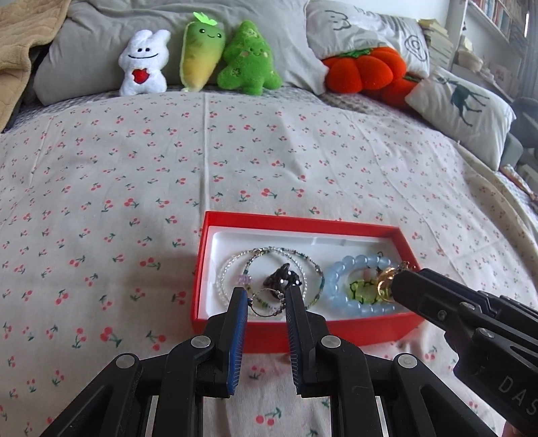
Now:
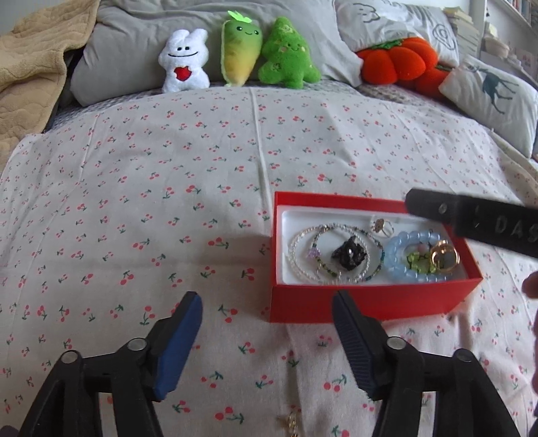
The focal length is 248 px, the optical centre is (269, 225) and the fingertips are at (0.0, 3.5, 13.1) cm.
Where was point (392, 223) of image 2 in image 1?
[336, 246]
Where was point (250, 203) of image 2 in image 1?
[186, 220]
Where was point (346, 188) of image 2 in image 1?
[292, 203]
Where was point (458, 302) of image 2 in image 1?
[410, 330]
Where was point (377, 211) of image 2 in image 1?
[320, 233]
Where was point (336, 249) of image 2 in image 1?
[268, 276]
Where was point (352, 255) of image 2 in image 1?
[286, 284]
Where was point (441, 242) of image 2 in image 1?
[390, 268]
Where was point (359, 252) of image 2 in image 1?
[293, 281]
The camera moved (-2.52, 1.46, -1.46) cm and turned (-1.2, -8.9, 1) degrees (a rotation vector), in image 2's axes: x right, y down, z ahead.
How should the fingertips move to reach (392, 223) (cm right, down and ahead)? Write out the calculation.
In image 1: (336, 246)
Lens distortion: noticeable, but triangulation still works here
Corrected for the turn = (336, 246) rotated by (1.2, 8.9, -1) degrees = (380, 240)
Shift in y = 240 - 223 = 17 px
Pixels from centre = 240 - 225 = 15 px
Depth = (focal length * move down - pixels from centre * move ahead) / shift = (248 * 1.46 - 15 * (-1.46)) / 17 = (362.08 - (-21.9)) / 17 = 383.98 / 17 = 22.6 cm
Right of the camera ~ 12.3 cm
Down from the camera ~ -0.2 cm
From the fingertips = (right, down, depth) - fingertips = (12.3, -0.2, 22.6) - (0.0, 3.5, 13.1) = (12.3, -3.7, 9.5) cm
Is that point where the fingertips would close? no
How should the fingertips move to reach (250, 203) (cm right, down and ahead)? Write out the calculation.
In image 1: (186, 220)
Lens distortion: too large to triangulate
Depth ~ 27.3 cm
Right of the camera = (x - centre x) * depth / focal length = (250 - 269) * 27.3 / 248 = -2.1 cm
Down from the camera = (y - centre y) * depth / focal length = (203 - 225) * 27.3 / 248 = -2.4 cm
From the fingertips = (right, down, depth) - fingertips = (-2.1, -2.4, 27.3) - (0.0, 3.5, 13.1) = (-2.1, -5.9, 14.2) cm
Is that point where the fingertips would close? no
